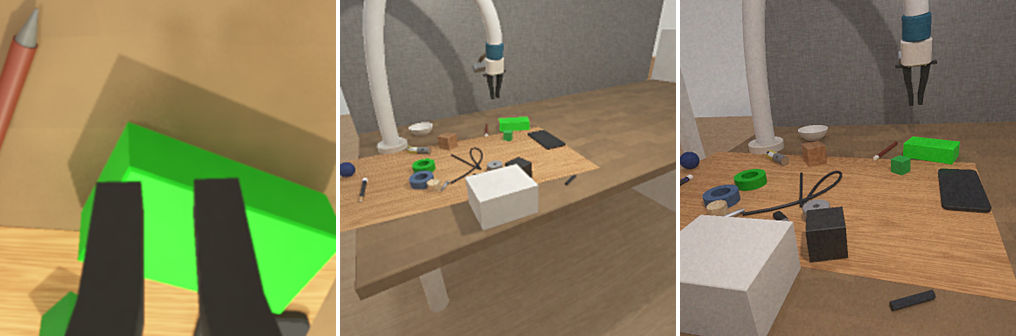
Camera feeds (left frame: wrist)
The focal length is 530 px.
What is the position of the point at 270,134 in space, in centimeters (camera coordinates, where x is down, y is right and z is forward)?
(-1.5, 4.6, 23.3)

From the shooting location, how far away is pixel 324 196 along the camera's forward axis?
25.3cm

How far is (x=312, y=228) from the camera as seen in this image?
0.738 feet

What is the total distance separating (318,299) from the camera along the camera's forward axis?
1.010ft

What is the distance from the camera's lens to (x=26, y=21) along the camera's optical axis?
18.7 centimetres

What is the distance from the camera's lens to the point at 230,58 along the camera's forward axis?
0.209m

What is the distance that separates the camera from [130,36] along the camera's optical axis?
0.656 feet

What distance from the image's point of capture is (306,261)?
23.6 cm

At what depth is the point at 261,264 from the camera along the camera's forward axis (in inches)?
9.24

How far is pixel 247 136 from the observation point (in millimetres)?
233
